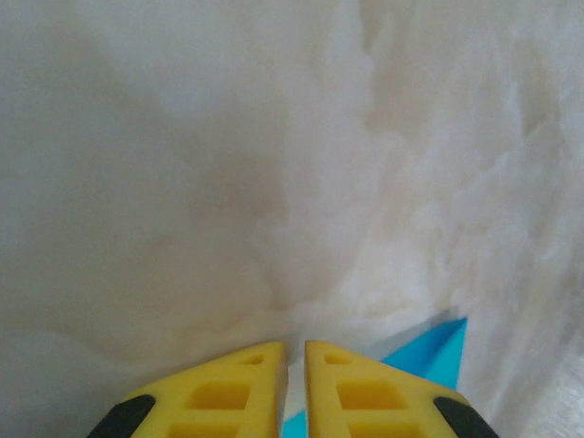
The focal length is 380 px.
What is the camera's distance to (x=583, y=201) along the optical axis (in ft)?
0.685

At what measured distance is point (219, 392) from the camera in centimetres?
7.1

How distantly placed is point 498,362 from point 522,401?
70mm

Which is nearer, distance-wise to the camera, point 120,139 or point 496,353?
point 120,139

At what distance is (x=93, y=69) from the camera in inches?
2.20

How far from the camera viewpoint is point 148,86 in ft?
0.200

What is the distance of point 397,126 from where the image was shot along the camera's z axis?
3.93 inches

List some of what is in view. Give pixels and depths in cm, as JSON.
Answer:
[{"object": "paper plane", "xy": [429, 351], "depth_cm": 12.9}]

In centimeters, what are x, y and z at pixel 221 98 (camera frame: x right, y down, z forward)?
(-1.3, -2.2, 6.9)

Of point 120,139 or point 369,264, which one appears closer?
point 120,139

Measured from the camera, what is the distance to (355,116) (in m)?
0.090

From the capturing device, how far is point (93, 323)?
0.211 ft

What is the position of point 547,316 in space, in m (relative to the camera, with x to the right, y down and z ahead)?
(0.150, 0.058, 0.219)

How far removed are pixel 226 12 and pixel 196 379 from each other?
2.63 inches

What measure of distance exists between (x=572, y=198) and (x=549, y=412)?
0.597 ft

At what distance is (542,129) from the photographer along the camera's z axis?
15.4 cm

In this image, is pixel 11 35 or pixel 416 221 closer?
pixel 11 35

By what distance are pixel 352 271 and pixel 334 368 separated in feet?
0.111
